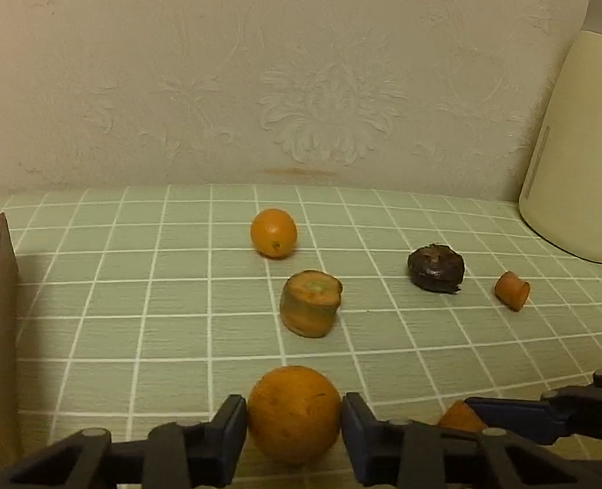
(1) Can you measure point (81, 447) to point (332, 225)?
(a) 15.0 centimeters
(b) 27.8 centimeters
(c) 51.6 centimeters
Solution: b
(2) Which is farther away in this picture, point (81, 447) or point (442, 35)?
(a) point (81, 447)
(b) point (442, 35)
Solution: b
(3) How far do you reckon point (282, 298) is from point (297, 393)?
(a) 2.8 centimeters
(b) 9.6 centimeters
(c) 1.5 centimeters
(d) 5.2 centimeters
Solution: b
